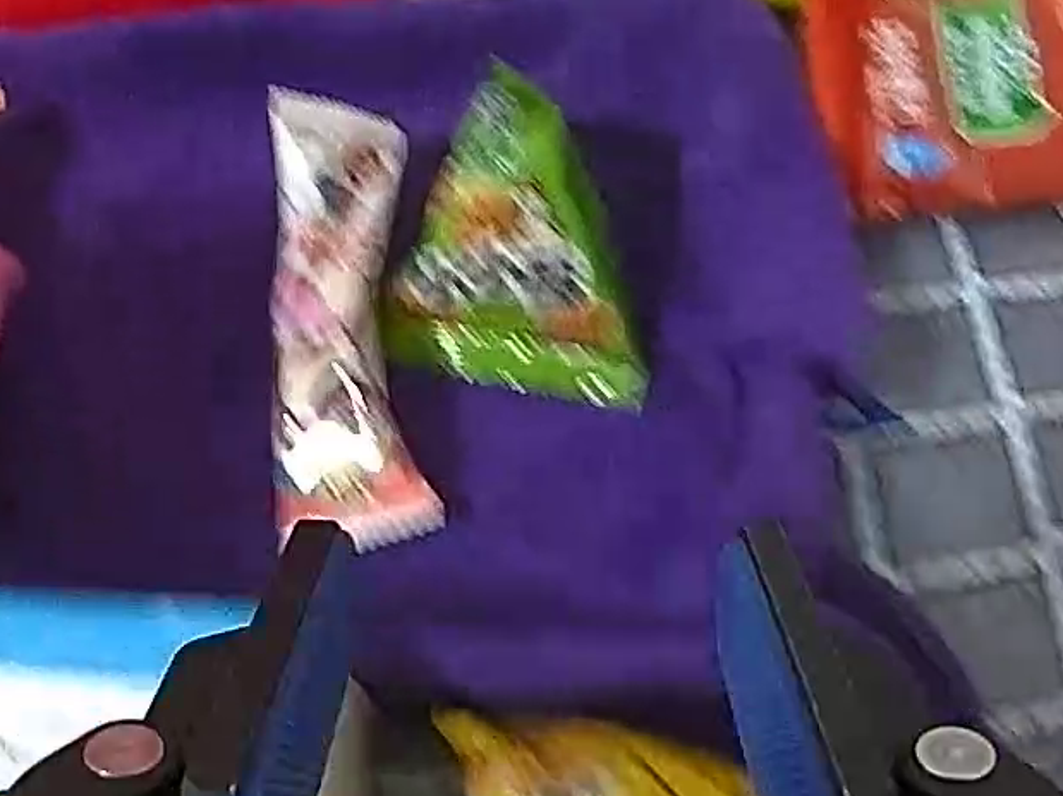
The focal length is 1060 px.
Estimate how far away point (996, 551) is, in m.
0.227
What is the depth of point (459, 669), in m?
0.193
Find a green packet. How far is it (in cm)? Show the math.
Position in the image: (509, 282)
Endpoints: (505, 386), (572, 141)
Size in the image = √((572 − 505)² + (386 − 141)²) = 254 px
True size ≈ 6.4 cm
Depth = focal length × true size / size in the image = 1060 × 6.4 / 254 = 26.7 cm
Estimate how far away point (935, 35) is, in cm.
27.7
